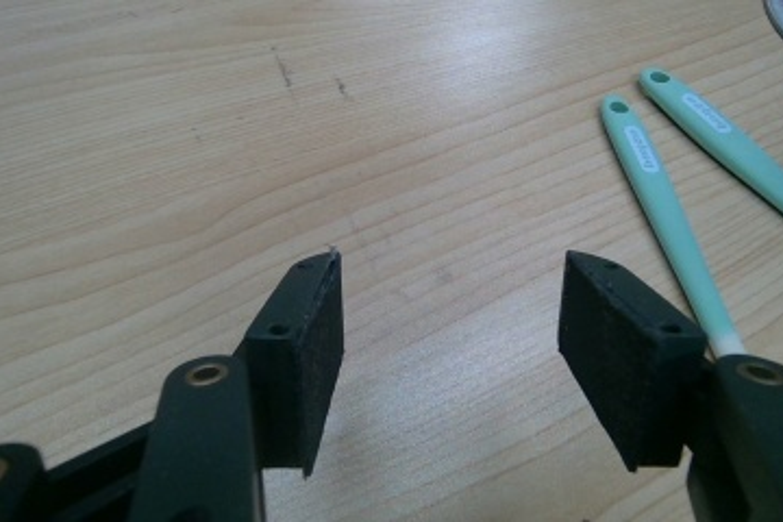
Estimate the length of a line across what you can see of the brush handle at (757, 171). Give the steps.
Physical size ≈ 1.4 cm
Edges: (747, 184), (770, 157)
Apparent size = √((770 - 747)² + (184 - 157)²) = 35 px
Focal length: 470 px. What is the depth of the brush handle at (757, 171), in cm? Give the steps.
Depth = focal length · physical size / apparent size = 470 · 1.4 / 35 = 18.8 cm
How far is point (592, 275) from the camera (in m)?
0.090
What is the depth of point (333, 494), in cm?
12.6
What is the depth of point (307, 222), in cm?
17.1
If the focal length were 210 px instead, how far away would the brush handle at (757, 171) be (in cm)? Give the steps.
Depth = focal length · physical size / apparent size = 210 · 1.4 / 35 = 8.4 cm
